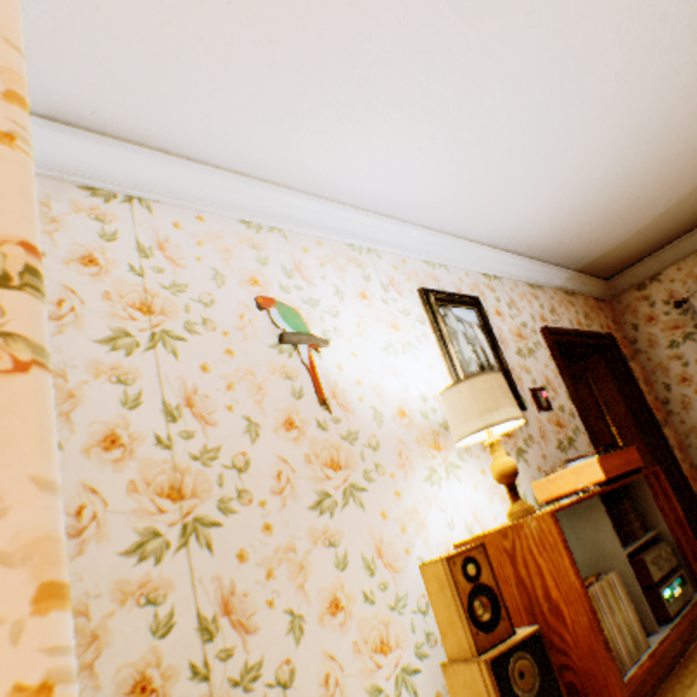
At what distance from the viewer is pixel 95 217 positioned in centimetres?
263

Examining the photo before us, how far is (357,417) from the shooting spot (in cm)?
307

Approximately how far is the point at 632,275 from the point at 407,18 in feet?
17.1

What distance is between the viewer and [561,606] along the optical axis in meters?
2.54

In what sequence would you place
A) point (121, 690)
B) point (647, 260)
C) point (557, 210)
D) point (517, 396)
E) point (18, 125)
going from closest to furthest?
point (18, 125) → point (121, 690) → point (517, 396) → point (557, 210) → point (647, 260)

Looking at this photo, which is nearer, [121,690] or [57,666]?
[57,666]

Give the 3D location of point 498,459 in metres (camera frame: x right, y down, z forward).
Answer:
(0.85, 0.60, 3.03)

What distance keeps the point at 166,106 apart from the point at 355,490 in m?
2.05

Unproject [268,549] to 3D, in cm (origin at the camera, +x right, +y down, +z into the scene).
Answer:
(-31, 82, 243)

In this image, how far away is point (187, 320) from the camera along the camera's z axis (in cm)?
268

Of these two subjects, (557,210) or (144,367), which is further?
(557,210)

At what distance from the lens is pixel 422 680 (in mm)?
2590

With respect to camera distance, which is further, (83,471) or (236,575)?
(236,575)

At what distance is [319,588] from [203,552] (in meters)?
0.54

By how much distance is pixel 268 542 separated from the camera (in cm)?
244

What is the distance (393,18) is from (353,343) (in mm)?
1739

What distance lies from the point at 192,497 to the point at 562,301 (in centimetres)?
461

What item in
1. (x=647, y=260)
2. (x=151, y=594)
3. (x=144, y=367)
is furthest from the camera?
(x=647, y=260)

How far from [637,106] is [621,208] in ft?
5.14

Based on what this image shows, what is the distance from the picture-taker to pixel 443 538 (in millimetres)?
3058

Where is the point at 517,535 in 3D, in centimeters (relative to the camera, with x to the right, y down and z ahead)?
(85, 91, 271)

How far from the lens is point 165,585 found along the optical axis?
213cm

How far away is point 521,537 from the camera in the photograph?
106 inches
